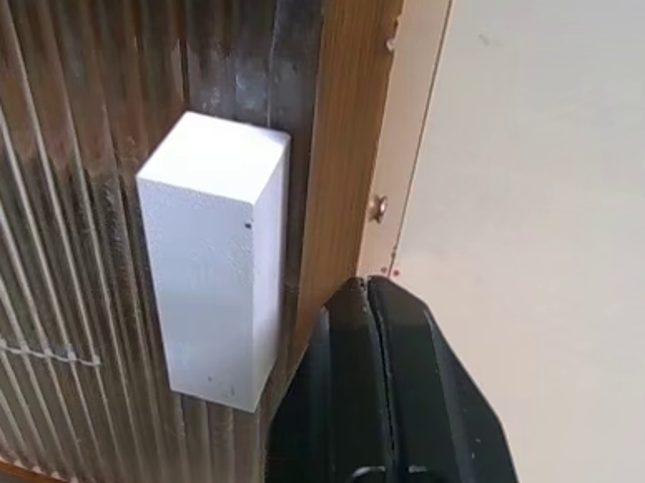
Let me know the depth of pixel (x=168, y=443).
15.3 cm

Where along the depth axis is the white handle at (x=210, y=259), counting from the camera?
9.1 cm

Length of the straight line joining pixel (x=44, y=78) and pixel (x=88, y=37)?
1.2 cm

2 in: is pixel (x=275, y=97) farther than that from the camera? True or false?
true

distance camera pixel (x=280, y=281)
10.5 cm

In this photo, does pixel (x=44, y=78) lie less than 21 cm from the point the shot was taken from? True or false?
true

